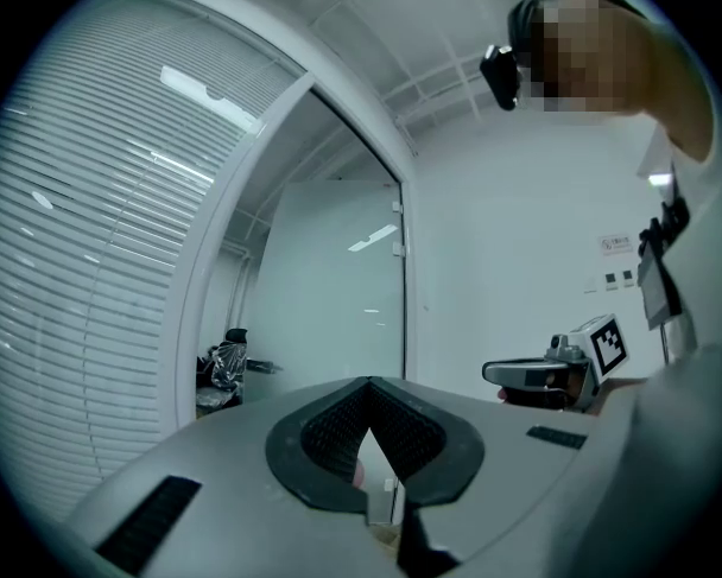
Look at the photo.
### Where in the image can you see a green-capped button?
Not found.

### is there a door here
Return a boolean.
True

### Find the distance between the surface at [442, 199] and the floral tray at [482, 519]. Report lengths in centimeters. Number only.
Floral tray not found.

